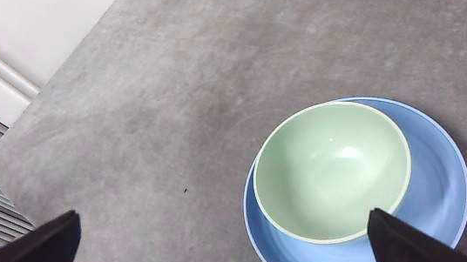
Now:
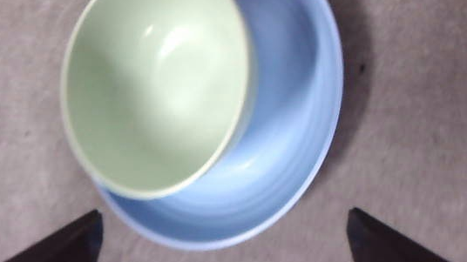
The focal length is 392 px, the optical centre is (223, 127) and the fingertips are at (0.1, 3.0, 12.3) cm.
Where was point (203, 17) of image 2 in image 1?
[369, 145]
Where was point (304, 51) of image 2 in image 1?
[436, 188]
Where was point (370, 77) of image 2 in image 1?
out of view
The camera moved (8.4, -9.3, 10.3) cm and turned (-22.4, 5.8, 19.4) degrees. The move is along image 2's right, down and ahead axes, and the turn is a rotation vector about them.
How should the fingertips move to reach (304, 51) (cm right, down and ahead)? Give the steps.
In image 1: (436, 188)
Lens distortion: small
With the camera's turn undone = (436, 188) rotated by (22.4, -5.8, -19.4) degrees = (379, -33)
Disparity in y = -33 - 51 = -84 px
Pixels from centre = -33 - 127 = -160 px
Depth = (focal length * move down - pixels from centre * move ahead) / disparity = (392 * (-9.3) - (-160) * 10.3) / (-84) = (-3645.6 - (-1648)) / (-84) = -1997.6 / (-84) = 23.8 cm
Right of the camera = (x - centre x) * depth / focal length = (304 - 223) * 23.8 / 392 = 4.9 cm
Down from the camera = (y - centre y) * depth / focal length = (51 - 127) * 23.8 / 392 = -4.6 cm
From the fingertips = (right, down, depth) - fingertips = (4.9, -4.6, 23.8) - (0.1, 3.0, 12.3) = (4.8, -7.6, 11.5) cm
Is that point where the fingertips would close? no
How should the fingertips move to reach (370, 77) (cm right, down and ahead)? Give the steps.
In image 1: out of view, so can't triangulate
Estimated depth ~ 22.6 cm
Right of the camera = (x - centre x) * depth / focal length = (370 - 223) * 22.6 / 392 = 8.5 cm
Down from the camera = (y - centre y) * depth / focal length = (77 - 127) * 22.6 / 392 = -2.9 cm
From the fingertips = (right, down, depth) - fingertips = (8.5, -2.9, 22.6) - (0.1, 3.0, 12.3) = (8.4, -5.9, 10.3) cm
Is that point where the fingertips would close? no
